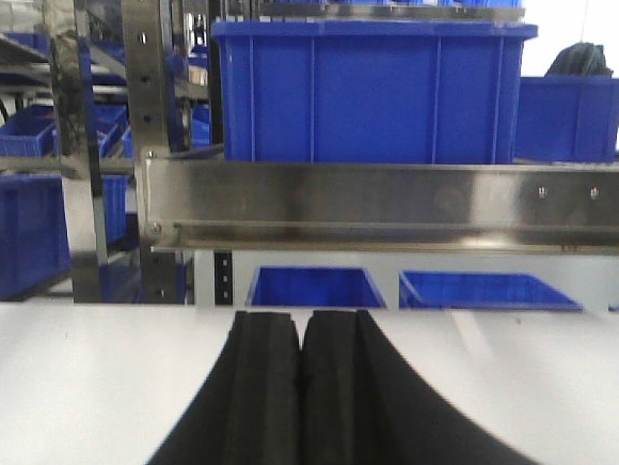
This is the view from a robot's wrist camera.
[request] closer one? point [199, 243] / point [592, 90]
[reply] point [199, 243]
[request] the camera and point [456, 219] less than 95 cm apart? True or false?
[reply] true
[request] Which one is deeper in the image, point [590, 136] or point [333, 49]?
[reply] point [590, 136]
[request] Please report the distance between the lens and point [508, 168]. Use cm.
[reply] 58.4 cm
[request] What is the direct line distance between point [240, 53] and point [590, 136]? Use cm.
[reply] 81.5 cm
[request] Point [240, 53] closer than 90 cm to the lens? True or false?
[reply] true
